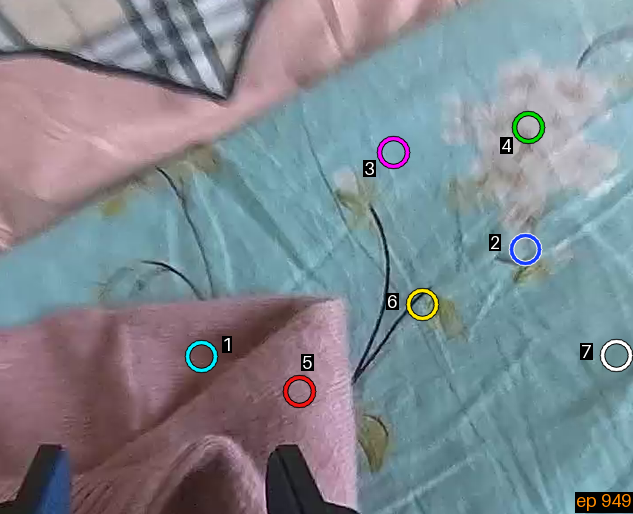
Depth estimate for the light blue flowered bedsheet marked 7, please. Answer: 14.0 centimeters
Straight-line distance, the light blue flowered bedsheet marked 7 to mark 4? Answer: 8.5 centimeters
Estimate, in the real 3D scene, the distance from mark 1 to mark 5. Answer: 4.2 centimeters
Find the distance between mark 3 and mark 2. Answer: 6.2 centimeters
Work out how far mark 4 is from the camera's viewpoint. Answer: 18.6 centimeters
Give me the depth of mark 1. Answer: 18.2 centimeters
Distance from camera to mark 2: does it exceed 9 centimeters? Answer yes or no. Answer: yes
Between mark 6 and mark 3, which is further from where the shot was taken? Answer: mark 3
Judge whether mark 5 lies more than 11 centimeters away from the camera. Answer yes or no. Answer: yes
